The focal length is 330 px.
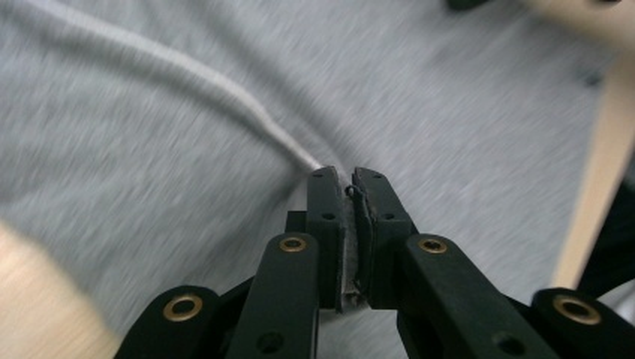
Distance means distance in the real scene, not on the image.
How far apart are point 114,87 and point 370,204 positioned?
0.141 m

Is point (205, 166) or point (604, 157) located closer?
point (205, 166)

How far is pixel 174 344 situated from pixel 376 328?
0.326 ft

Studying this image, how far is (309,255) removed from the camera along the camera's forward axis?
69 millimetres

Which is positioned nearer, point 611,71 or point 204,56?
point 204,56

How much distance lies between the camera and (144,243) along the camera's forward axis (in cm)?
13.3

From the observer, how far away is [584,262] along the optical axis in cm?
17.6

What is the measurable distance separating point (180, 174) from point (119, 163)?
27 millimetres

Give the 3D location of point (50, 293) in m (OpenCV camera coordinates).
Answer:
(-0.099, 0.042, 0.120)

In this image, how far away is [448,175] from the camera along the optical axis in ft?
0.584

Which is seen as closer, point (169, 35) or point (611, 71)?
point (169, 35)

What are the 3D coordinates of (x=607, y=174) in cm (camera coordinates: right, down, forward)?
(18.4, -0.3, 20.5)

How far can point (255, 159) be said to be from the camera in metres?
0.153

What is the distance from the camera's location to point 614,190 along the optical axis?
0.202m

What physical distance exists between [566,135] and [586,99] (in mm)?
43

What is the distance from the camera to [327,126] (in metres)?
0.170

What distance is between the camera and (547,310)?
56mm

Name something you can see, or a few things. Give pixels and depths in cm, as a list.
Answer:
- drawcord [228,86]: 16.0 cm
